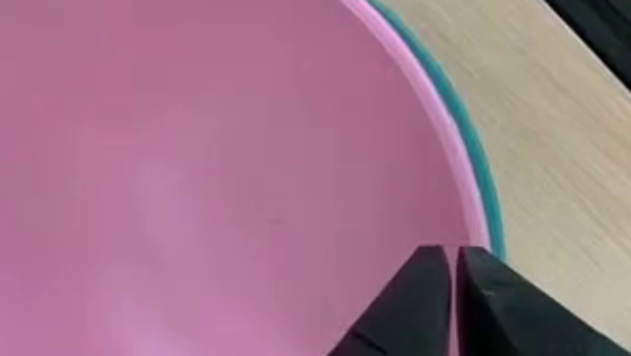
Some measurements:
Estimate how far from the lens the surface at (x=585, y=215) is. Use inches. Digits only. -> 8.0
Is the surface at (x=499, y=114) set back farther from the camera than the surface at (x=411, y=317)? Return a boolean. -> True
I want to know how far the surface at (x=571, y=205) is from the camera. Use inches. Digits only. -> 8.0
